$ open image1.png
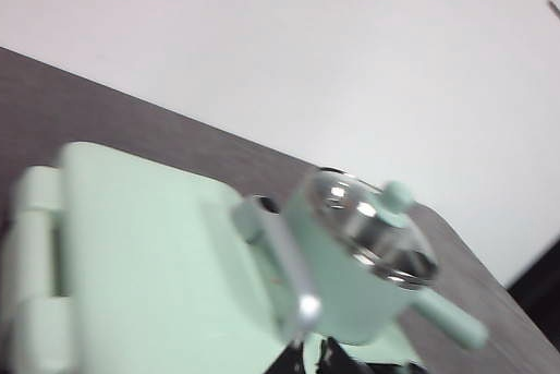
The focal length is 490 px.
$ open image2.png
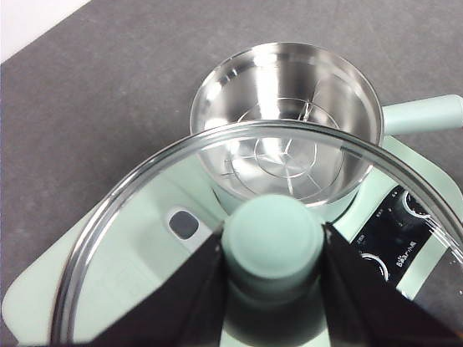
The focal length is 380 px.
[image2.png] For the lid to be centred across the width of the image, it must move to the right.
